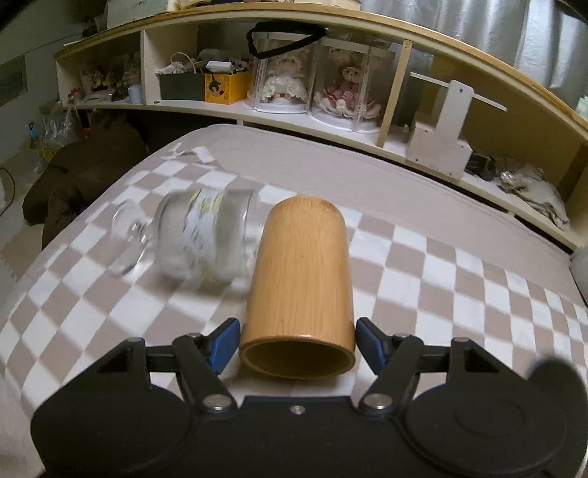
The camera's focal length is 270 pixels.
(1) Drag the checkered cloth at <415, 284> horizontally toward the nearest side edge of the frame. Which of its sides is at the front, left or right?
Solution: Right
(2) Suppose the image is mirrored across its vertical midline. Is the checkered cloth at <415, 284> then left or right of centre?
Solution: Left
